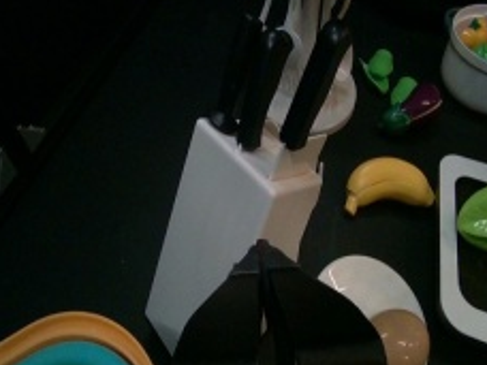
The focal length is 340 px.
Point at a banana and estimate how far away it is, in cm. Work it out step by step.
Location: (385, 178)
Opposite edges: (346, 188), (425, 179)
Size in the image = sqrt((425 - 346)^2 + (188 - 179)^2) = 80 px
Real size ≈ 7.8 cm
Depth = focal length * real size / size in the image = 340 * 7.8 / 80 = 33.1 cm
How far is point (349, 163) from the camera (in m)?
0.380
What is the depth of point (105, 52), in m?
0.442
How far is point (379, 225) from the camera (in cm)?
34.0
